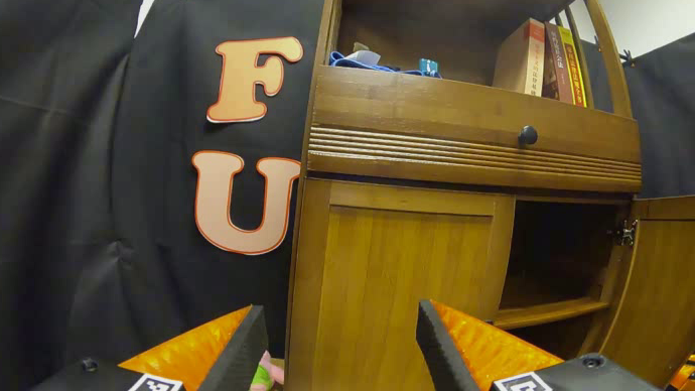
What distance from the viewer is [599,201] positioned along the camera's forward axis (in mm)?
390

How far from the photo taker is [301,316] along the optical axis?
0.369 m

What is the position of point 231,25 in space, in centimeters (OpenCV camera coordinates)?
(-38.7, -62.9, 87.7)

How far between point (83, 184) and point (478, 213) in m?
0.958

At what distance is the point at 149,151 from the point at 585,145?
1076mm

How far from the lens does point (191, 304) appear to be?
915 mm

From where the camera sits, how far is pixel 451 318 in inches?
5.10

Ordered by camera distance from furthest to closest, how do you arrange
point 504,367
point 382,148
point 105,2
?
point 105,2 > point 382,148 > point 504,367

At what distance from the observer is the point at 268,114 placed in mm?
856

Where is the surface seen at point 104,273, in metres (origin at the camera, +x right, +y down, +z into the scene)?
(-0.702, 0.284, 0.721)

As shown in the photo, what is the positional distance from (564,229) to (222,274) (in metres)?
0.946

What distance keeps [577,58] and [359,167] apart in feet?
1.824

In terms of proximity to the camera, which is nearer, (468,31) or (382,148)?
(382,148)

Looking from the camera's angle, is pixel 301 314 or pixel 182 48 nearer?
pixel 301 314

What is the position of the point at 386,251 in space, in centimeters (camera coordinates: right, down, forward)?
(4.5, 7.5, 37.1)

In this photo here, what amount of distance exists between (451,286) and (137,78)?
3.550 ft

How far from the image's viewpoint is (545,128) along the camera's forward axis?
37.1 cm

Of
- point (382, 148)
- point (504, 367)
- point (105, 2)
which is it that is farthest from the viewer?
point (105, 2)

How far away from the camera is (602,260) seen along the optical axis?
0.471 meters

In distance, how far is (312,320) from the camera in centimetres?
37.1

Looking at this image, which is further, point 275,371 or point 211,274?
point 211,274

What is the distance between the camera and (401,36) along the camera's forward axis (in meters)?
0.722

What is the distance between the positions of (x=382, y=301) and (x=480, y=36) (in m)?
0.789
